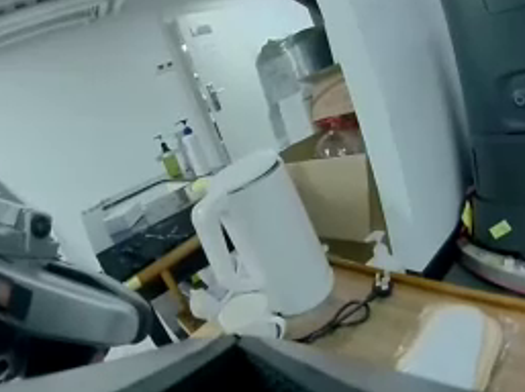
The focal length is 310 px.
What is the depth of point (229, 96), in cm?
350.6
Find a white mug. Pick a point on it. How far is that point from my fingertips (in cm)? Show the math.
Where the fingertips would meet: pixel (223, 337), depth ≈ 10.7 cm
White mug: pixel (244, 317), depth ≈ 43.8 cm
Forward = object depth − fingertip depth = 43.8 − 10.7 = 33.1 cm
Right of the fingertips ≈ 0.9 cm
Down from the fingertips ≈ 13.3 cm
Straight-line distance = √(forward² + right² + down²) = √(33.1² + 0.9² + 13.3²) = 35.7 cm
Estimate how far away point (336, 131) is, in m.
1.34
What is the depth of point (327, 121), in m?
1.38
